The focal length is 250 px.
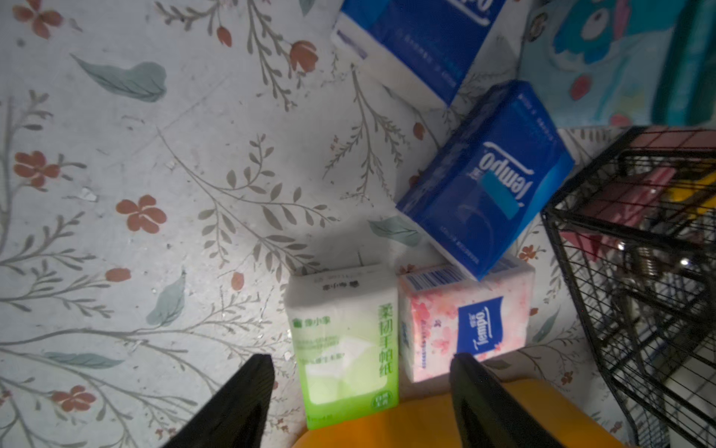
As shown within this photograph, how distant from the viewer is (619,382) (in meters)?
0.219

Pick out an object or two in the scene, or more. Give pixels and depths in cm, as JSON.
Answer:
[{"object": "dark blue packet", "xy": [484, 182], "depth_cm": 11.0}]

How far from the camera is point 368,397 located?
127 mm

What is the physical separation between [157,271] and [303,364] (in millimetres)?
78

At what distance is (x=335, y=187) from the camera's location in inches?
4.88

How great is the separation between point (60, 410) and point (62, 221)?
92 millimetres

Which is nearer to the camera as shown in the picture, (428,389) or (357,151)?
(357,151)

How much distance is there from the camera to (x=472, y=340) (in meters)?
0.135

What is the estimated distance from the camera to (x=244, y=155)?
110 mm

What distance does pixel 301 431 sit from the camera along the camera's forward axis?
0.162 metres

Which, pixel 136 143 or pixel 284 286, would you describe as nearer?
pixel 136 143

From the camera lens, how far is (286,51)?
0.341ft

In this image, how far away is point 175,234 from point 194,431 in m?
0.079

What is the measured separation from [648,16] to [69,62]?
0.196 meters

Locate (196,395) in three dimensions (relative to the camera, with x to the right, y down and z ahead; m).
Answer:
(-0.087, 0.088, 0.137)

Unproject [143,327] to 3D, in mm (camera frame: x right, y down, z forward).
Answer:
(-102, 46, 120)

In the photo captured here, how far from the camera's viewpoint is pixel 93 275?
0.357 feet

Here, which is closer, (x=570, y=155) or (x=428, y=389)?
(x=570, y=155)
